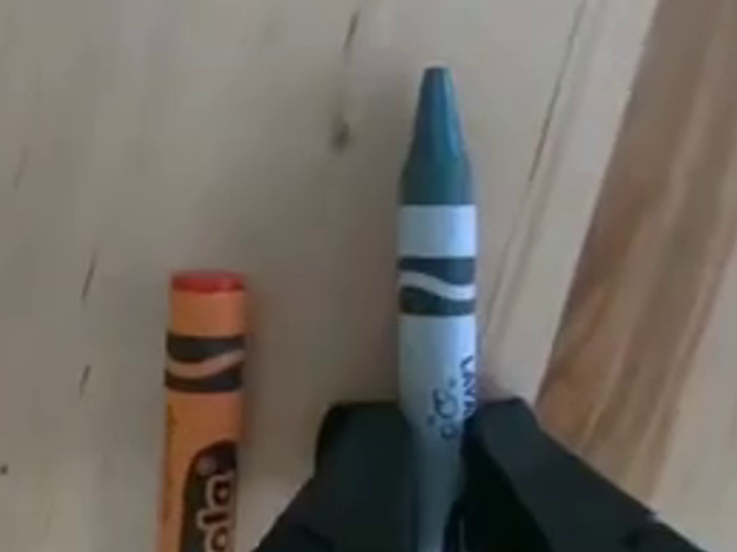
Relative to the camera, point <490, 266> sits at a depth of 10 cm.
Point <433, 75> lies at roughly 9 cm from the camera.
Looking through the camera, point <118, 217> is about 9 cm away.
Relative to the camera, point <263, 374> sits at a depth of 10 cm.
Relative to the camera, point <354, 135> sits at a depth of 9 cm.
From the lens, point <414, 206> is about 9 cm away.
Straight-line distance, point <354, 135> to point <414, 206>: 1 cm.
